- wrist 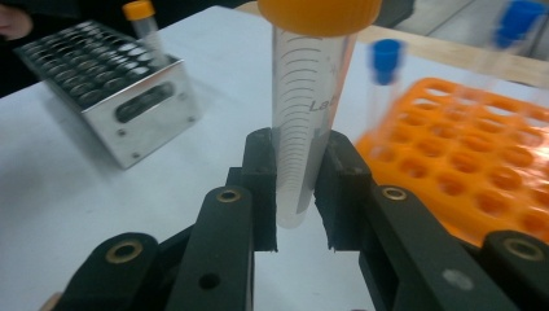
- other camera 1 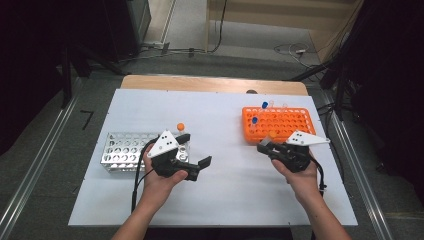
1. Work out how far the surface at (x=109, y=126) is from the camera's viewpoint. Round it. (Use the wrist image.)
About 25 centimetres.
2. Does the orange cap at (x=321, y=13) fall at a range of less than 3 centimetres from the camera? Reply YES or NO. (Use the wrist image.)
NO.
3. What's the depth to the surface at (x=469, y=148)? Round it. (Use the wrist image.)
It's 19 centimetres away.
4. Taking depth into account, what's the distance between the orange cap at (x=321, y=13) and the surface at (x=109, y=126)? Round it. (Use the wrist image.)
roughly 26 centimetres
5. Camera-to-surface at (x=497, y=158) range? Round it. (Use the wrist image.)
Around 18 centimetres.
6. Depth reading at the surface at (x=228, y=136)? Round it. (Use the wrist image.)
Roughly 30 centimetres.
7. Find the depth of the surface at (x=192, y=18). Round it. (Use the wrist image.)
Close to 56 centimetres.
